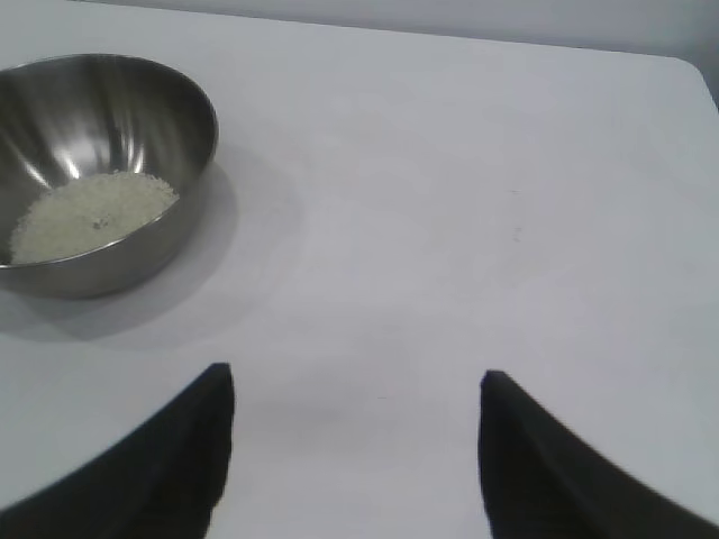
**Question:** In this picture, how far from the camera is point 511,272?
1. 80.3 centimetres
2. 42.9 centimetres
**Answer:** 2. 42.9 centimetres

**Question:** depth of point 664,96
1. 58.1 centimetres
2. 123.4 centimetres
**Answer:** 1. 58.1 centimetres

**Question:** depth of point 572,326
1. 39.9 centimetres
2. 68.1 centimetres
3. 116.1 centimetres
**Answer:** 1. 39.9 centimetres

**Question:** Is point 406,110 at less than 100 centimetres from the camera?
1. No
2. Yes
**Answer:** 2. Yes

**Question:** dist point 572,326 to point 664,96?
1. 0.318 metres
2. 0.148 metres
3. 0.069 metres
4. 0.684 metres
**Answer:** 1. 0.318 metres

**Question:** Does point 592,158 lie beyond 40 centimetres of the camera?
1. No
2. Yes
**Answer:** 2. Yes

